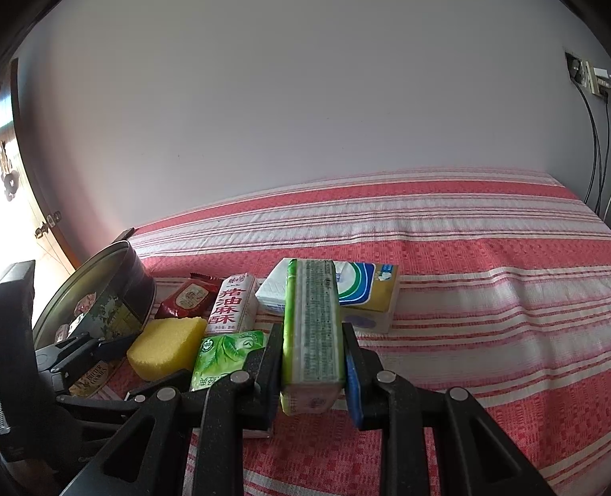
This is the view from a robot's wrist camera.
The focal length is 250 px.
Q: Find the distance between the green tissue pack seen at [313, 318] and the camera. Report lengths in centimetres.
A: 10.2 centimetres
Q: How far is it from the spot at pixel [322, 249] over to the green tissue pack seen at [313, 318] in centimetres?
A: 16.2 centimetres
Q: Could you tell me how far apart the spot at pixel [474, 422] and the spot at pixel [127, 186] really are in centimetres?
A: 78.2 centimetres
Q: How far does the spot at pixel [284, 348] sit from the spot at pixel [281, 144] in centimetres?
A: 40.7 centimetres
